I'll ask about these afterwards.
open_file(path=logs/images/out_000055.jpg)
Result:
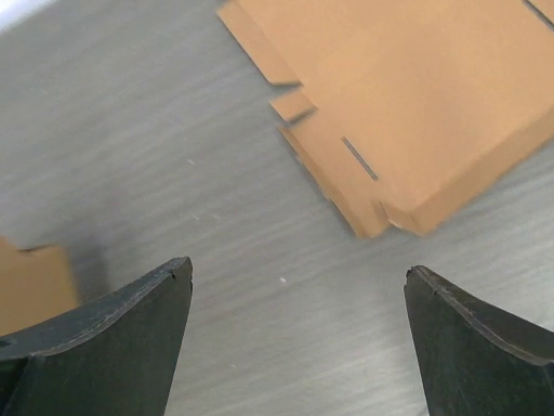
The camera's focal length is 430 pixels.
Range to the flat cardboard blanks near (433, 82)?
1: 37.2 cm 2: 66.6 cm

1

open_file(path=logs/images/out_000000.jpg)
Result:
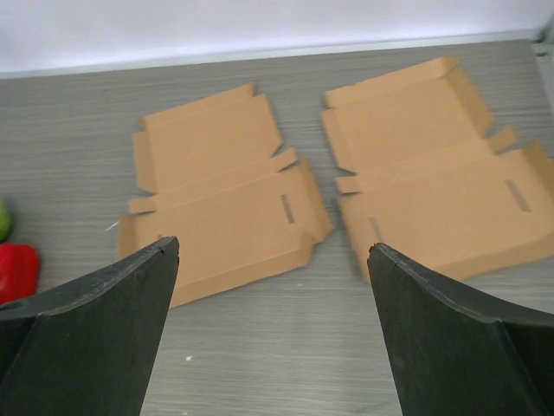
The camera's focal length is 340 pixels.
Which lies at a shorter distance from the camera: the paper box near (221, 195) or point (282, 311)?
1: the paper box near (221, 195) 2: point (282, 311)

2

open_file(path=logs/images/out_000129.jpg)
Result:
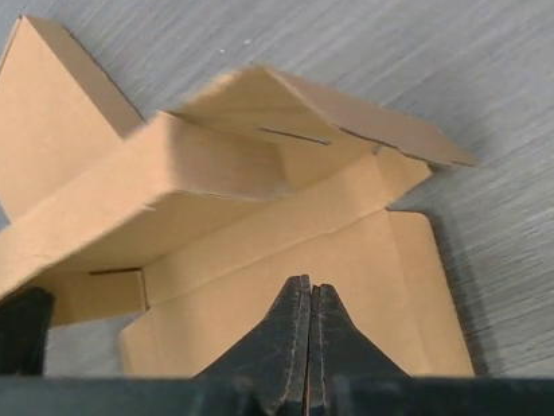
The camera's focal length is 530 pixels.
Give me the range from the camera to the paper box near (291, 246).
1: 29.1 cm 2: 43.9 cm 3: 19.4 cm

1

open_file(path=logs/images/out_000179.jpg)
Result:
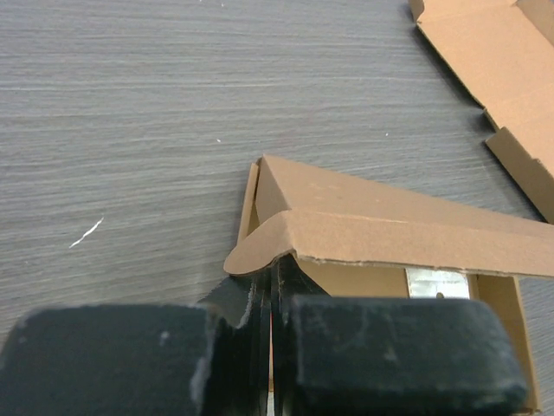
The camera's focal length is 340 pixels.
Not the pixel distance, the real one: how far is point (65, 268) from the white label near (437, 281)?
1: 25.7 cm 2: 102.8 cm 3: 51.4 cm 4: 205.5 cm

1

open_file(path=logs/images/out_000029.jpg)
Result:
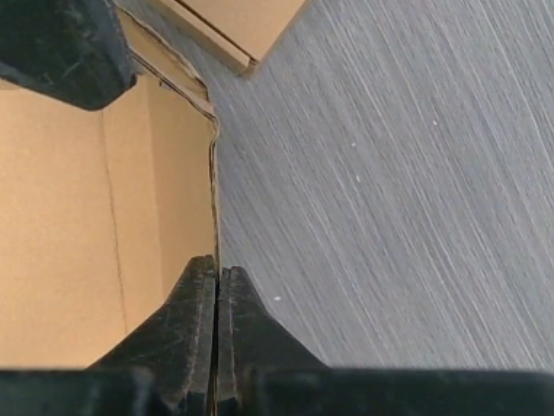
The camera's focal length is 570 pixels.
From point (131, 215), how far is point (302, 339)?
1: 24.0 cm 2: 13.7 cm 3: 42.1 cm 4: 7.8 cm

2

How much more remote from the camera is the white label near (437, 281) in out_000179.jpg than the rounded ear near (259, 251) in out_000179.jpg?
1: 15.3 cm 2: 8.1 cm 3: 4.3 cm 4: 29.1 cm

1

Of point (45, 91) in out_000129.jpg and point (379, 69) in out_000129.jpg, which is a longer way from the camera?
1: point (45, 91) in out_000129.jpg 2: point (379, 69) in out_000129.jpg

1

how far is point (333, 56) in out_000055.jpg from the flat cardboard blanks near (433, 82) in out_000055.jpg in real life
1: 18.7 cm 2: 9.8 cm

2

